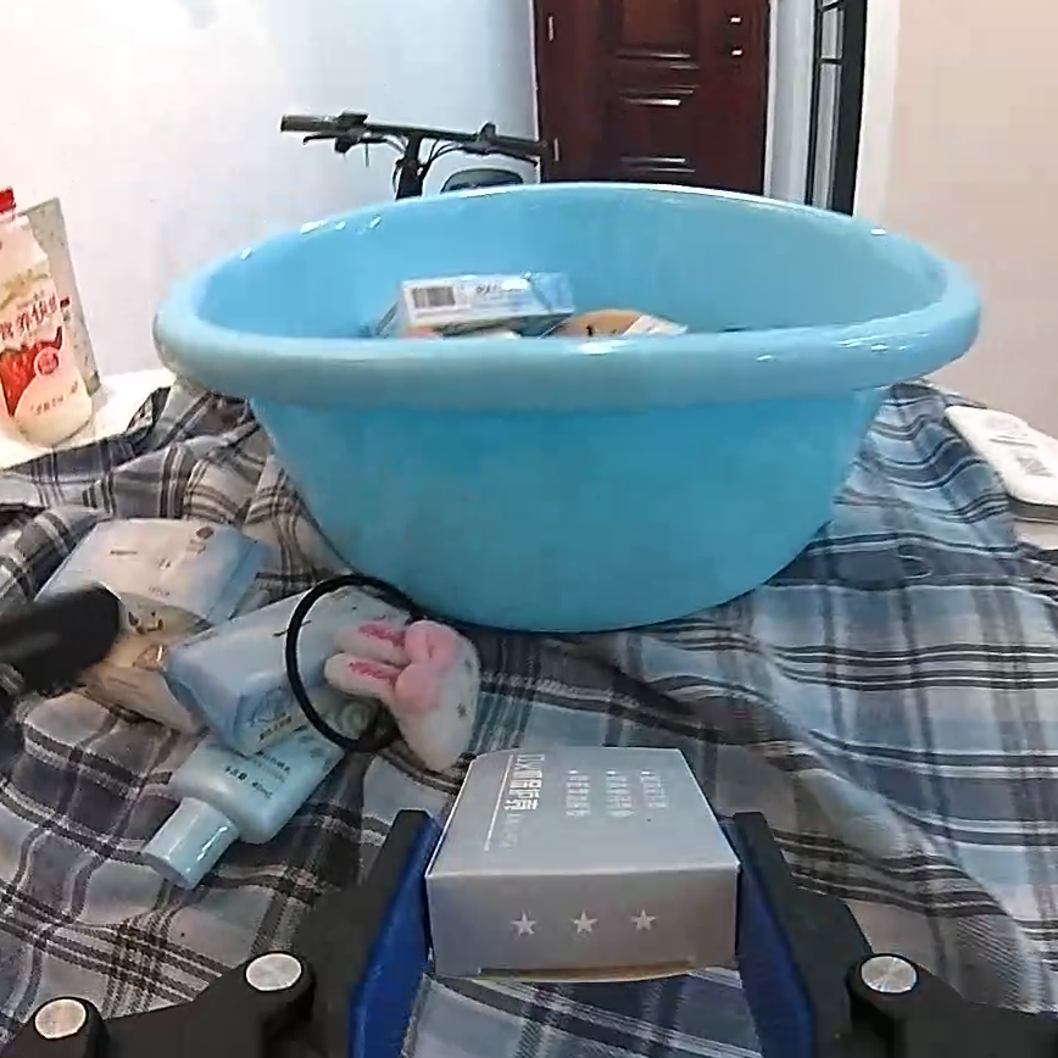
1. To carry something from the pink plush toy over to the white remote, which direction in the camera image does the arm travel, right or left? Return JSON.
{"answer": "right"}
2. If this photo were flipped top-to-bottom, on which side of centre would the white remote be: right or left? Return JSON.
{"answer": "right"}
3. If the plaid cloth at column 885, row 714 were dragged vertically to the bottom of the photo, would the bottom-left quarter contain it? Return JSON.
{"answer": "no"}
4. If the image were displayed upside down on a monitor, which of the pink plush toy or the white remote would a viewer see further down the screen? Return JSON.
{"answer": "the white remote"}
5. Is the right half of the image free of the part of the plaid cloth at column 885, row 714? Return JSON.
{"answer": "no"}
